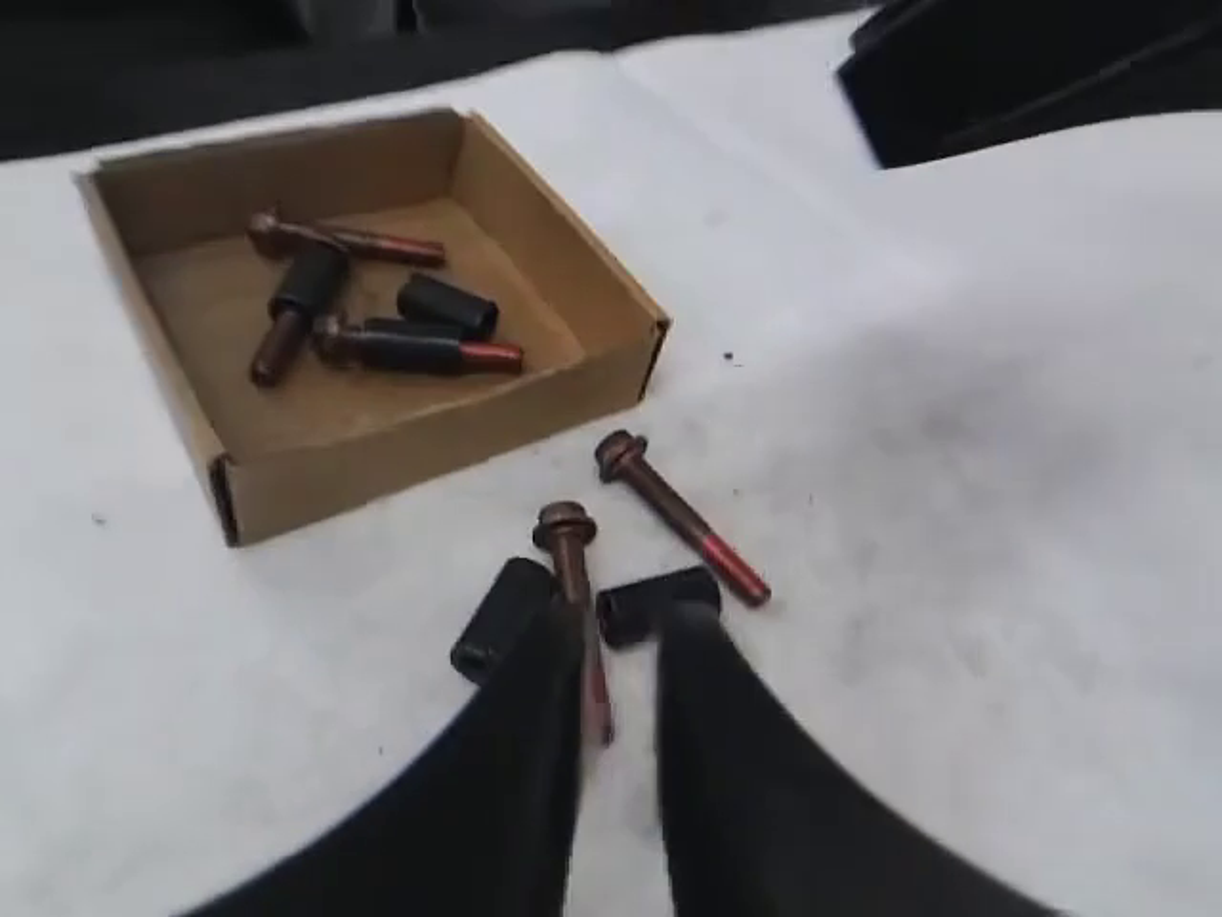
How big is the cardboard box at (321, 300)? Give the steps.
Actual span ≈ 15.8 cm
Opposite edges: (152, 363), (568, 209)
Span in pixels = sqrt((568 - 152)^2 + (363 - 209)^2) = 444 px
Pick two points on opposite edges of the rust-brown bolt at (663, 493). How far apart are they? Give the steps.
Actual span ≈ 6.9 cm
Opposite edges: (602, 441), (763, 578)
Span in pixels = sqrt((763 - 602)^2 + (578 - 441)^2) = 211 px
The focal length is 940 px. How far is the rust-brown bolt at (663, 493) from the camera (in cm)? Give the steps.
Depth = focal length * actual span / span in pixels = 940 * 6.9 / 211 = 30.7 cm
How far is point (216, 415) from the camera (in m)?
0.313
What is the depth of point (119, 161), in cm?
34.3
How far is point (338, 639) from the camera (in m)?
0.262
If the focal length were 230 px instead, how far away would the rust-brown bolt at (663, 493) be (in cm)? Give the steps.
Depth = focal length * actual span / span in pixels = 230 * 6.9 / 211 = 7.5 cm
